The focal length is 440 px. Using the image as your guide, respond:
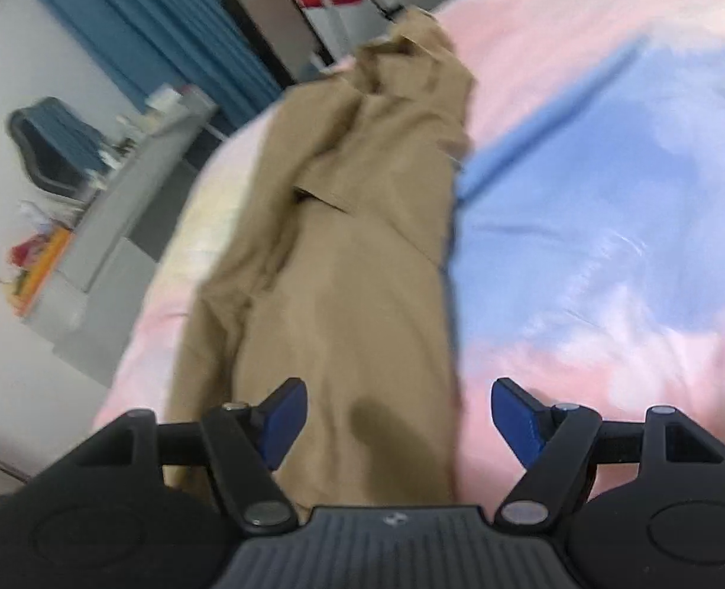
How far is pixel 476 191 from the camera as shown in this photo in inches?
10.72

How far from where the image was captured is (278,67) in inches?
41.67

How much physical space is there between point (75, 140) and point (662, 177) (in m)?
2.211

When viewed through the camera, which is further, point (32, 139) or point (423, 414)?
point (32, 139)

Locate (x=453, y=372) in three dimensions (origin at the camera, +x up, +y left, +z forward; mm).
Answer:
(-38, -44, 209)

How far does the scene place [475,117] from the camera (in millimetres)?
325

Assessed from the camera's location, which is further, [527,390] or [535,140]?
[535,140]

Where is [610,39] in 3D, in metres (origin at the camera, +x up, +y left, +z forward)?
(0.207, -0.196, 0.269)

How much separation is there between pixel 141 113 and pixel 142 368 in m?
2.106

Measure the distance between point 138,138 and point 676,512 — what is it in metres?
2.204

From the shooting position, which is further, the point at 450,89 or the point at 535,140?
the point at 450,89

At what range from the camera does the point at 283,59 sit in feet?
3.451

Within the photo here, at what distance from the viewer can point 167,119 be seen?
1.722 m

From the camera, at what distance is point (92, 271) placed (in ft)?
4.167

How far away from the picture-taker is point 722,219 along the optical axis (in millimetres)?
152

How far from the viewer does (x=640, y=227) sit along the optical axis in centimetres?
18.5

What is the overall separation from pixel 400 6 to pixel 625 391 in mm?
1215

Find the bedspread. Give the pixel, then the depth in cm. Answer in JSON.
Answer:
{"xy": [656, 199], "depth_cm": 18.6}
